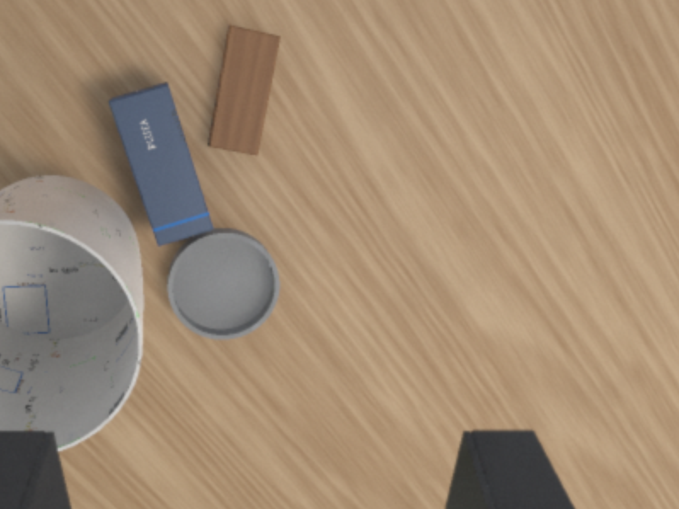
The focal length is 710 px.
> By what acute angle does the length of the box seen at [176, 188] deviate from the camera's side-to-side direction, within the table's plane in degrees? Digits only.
76
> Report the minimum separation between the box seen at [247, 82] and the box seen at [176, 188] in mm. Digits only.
9
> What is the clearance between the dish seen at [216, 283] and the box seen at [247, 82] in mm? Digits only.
37
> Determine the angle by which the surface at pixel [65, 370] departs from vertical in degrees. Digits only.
2
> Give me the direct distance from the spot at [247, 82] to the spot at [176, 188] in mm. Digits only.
60
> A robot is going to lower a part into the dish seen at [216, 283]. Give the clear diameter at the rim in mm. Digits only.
49
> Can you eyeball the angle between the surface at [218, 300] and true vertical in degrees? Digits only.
90
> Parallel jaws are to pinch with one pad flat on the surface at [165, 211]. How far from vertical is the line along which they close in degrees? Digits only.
0
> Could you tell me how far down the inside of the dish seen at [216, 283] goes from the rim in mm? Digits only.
8
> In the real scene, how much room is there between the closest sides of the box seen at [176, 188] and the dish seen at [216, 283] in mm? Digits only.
7
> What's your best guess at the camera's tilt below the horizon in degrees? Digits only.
69
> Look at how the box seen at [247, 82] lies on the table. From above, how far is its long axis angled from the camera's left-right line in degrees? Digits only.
77
